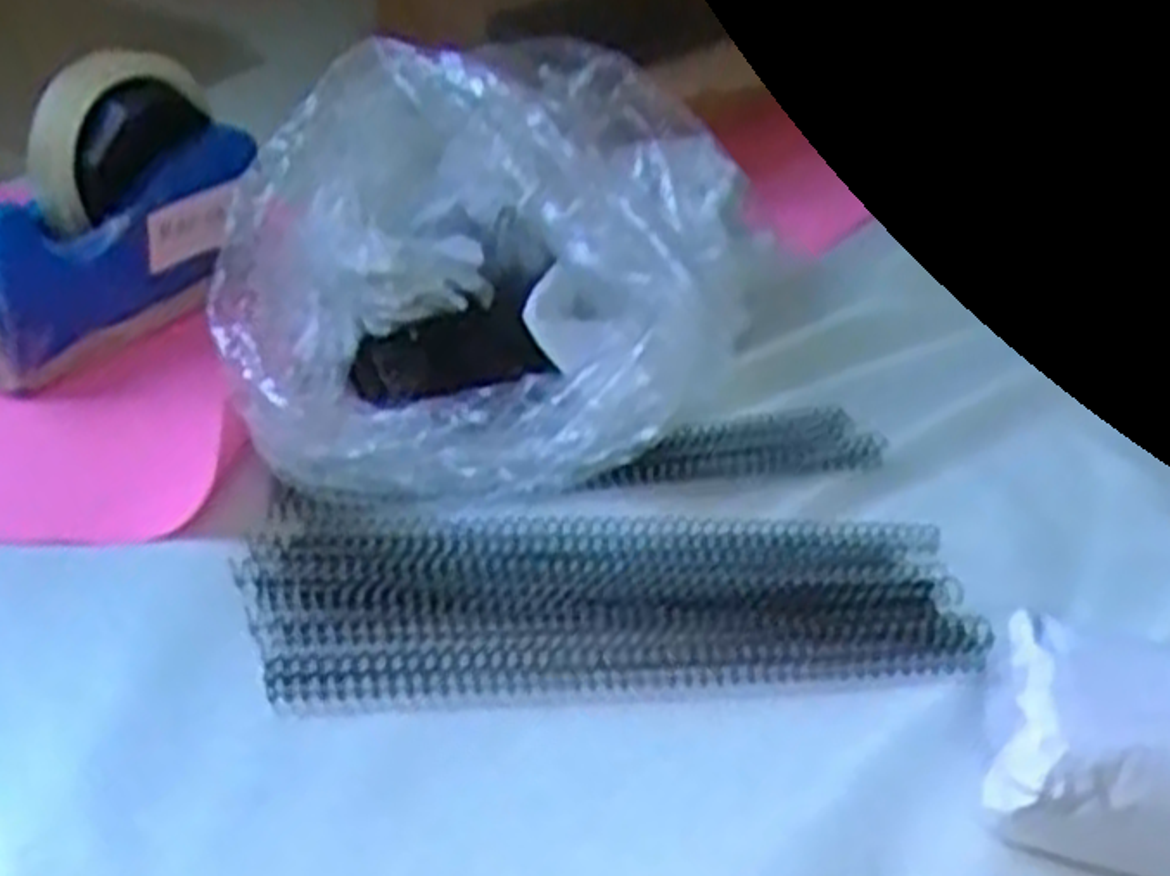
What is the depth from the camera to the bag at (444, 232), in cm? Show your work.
Edge pixels: (211, 279), (745, 279)
Real size across the line of sight ~ 23.1 cm
Size in pixels = 745 - 211 = 534 px
Focal length ~ 1350 px
Depth = focal length * real size / size in pixels = 1350 * 23.1 / 534 = 58.4 cm
